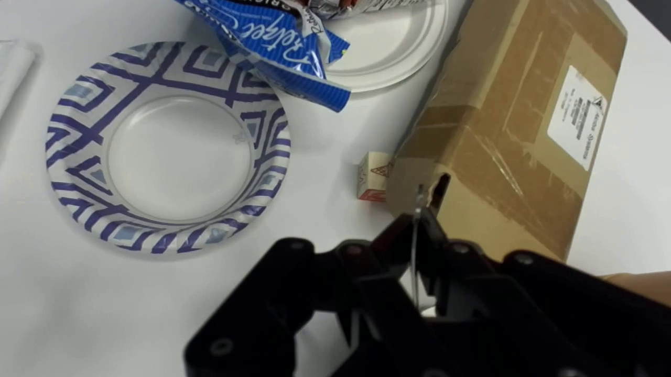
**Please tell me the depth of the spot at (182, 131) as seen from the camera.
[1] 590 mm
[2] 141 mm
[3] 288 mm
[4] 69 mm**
[3]

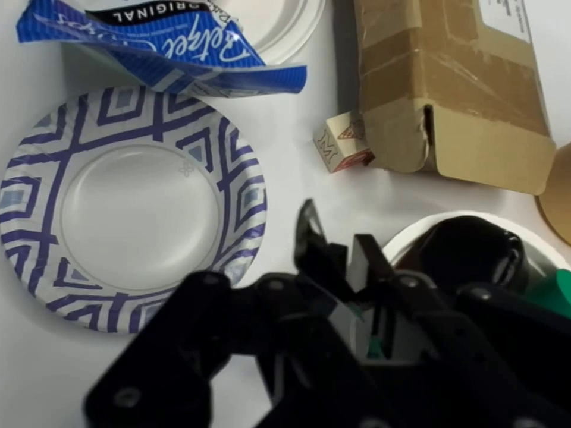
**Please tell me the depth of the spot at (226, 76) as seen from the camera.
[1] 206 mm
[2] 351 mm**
[1]

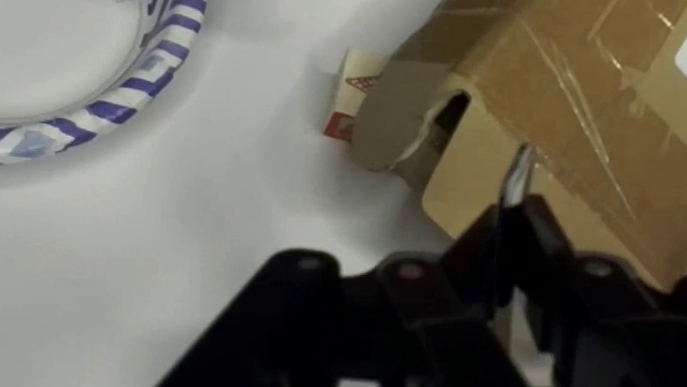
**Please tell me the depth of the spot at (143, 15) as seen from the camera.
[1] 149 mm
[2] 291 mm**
[2]

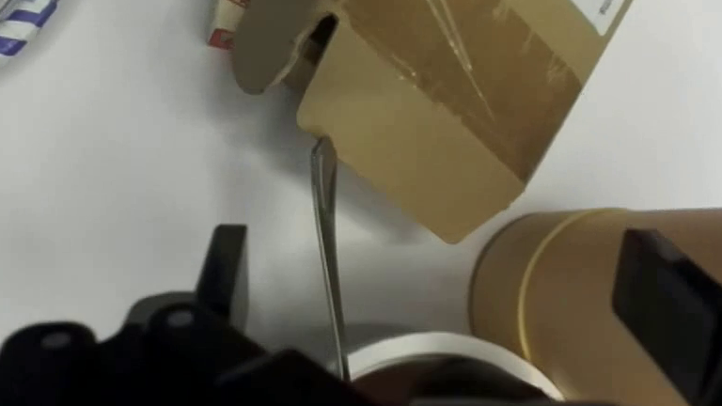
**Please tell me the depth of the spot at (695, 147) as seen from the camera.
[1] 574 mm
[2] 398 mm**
[2]

